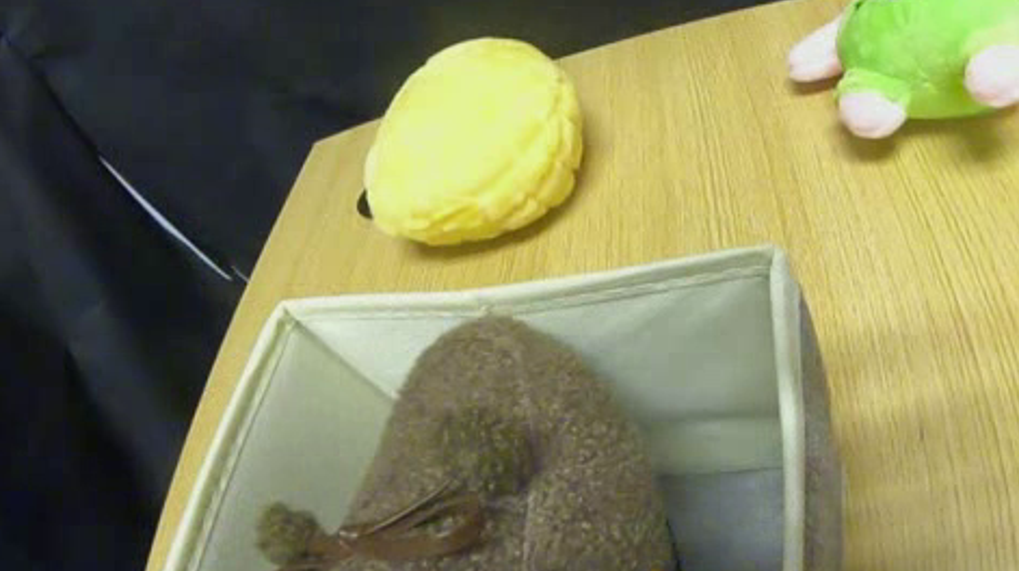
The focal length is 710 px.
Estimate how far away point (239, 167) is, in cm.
80.5
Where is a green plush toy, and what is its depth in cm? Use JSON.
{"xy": [948, 40], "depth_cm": 31.4}
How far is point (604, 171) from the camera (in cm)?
49.1
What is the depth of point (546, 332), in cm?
20.8
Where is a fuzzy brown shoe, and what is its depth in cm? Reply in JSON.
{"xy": [505, 505], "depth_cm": 14.7}
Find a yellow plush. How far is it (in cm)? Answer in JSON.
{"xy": [472, 141], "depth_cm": 41.8}
